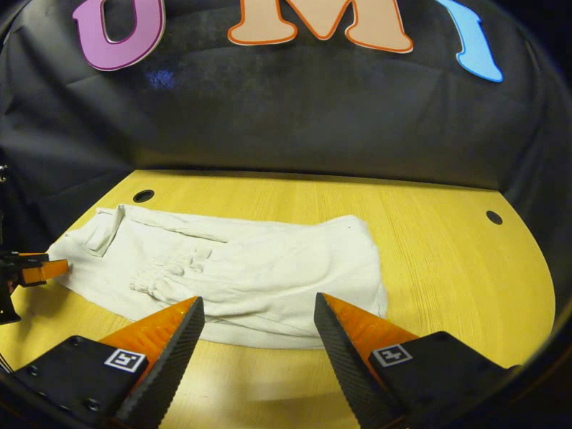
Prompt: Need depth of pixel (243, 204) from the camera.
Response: ~18.8 in

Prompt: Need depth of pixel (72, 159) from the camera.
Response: ~20.5 in

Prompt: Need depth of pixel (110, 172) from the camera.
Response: ~23.0 in

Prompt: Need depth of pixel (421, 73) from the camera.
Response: ~12.9 in

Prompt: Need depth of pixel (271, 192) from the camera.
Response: ~20.3 in

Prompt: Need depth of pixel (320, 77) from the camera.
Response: ~14.4 in

